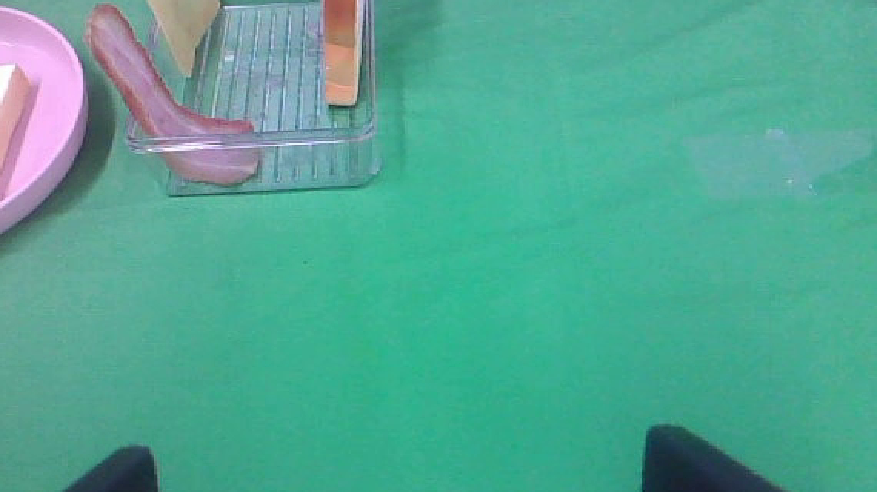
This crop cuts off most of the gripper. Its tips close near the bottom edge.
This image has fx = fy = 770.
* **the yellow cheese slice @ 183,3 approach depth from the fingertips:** 41.2 cm
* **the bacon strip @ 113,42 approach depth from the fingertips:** 30.4 cm
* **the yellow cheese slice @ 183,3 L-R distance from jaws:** 11.7 cm to the left
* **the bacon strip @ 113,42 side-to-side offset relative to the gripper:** 12.9 cm to the left
